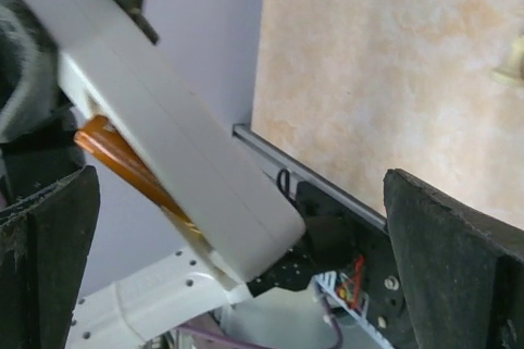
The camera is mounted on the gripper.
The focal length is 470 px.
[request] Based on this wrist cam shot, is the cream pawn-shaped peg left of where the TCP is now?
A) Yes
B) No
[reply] B)
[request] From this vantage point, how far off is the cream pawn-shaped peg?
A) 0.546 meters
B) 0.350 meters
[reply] B)
